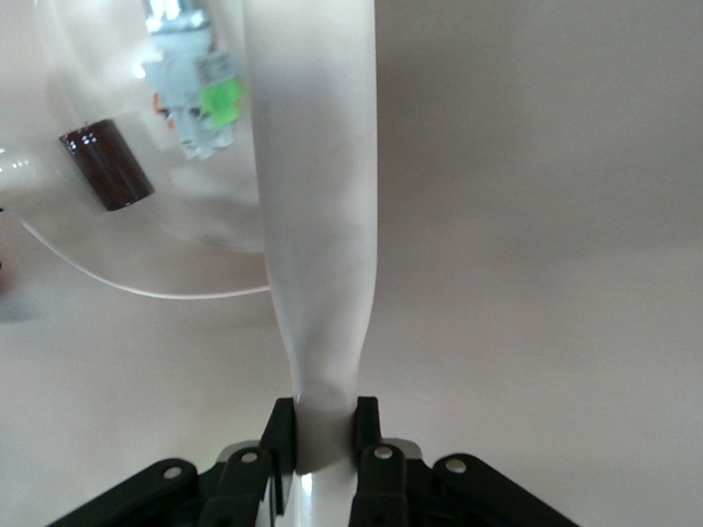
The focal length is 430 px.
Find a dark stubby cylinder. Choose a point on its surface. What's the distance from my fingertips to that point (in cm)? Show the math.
Where the fingertips would meet: pixel (326, 419), depth ~ 16.4 cm
Dark stubby cylinder: pixel (99, 148), depth ~ 26.8 cm
Ahead = object depth - fingertip depth = 26.8 - 16.4 = 10.4 cm
Right of the fingertips ~ -15.1 cm
Down from the fingertips ~ -13.4 cm
Total distance = sqrt(ahead**2 + right**2 + down**2) = sqrt(10.4**2 + (-15.1)**2 + (-13.4)**2) = 22.7 cm
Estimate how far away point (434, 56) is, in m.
0.206
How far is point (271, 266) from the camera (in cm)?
14.6
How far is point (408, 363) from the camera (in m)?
0.325
